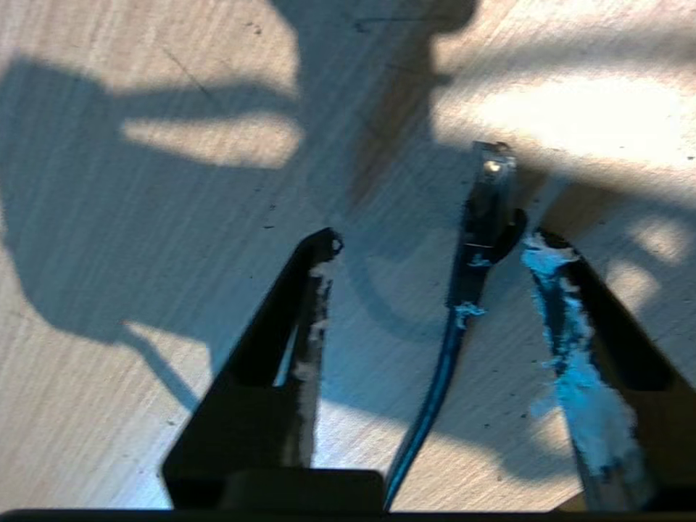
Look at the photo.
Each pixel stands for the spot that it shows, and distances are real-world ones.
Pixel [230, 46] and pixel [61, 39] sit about 4.3 centimetres from each other.
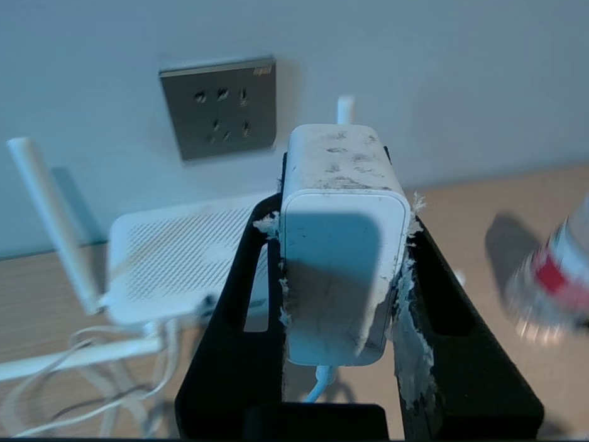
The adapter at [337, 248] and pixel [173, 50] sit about 25.4 centimetres from each other.
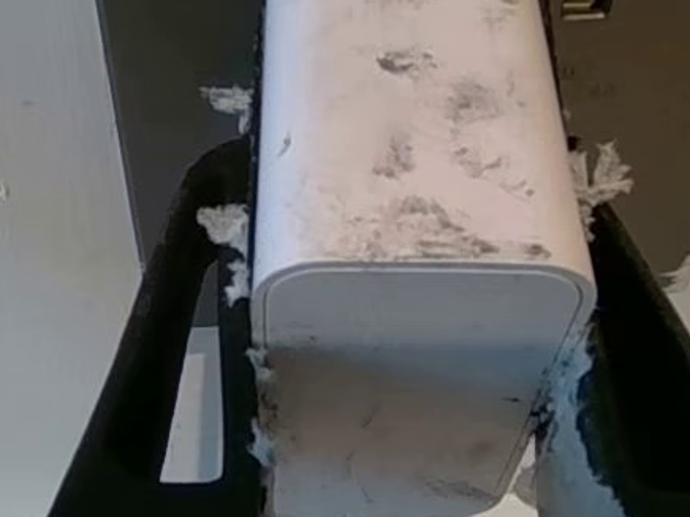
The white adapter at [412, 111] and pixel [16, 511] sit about 14.6 centimetres from each other.
